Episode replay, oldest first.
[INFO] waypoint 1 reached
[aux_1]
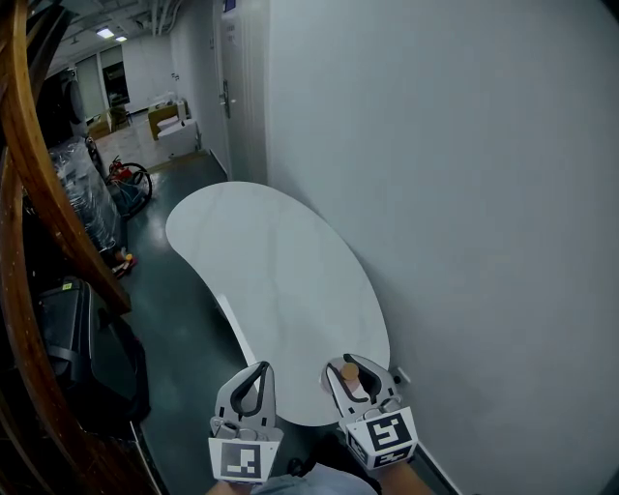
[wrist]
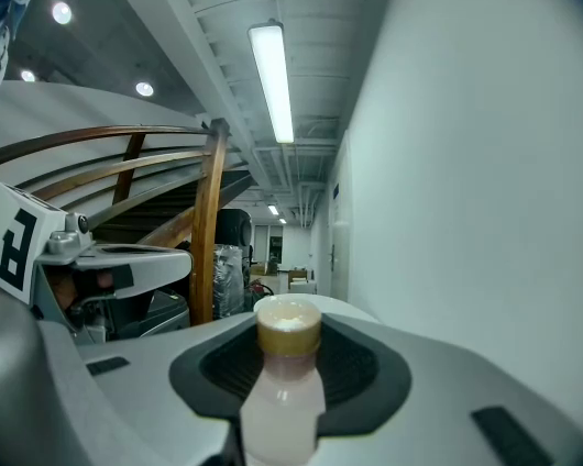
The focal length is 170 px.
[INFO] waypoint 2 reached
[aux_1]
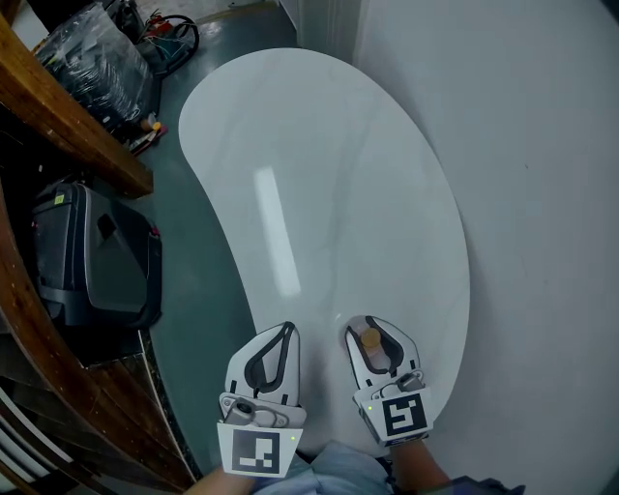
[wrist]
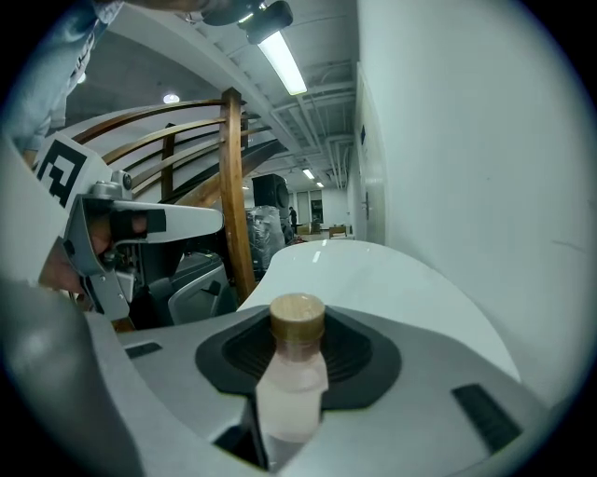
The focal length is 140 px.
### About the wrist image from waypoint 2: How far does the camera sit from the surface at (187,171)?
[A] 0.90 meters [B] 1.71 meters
B

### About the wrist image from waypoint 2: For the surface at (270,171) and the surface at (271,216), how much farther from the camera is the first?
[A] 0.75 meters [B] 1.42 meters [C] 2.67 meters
B

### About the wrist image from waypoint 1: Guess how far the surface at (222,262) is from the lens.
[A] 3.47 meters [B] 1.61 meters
B

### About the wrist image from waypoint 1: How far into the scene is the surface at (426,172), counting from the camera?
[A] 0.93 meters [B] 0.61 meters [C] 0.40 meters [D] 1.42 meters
C

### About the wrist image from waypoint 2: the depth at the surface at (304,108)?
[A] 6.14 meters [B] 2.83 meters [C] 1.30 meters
C

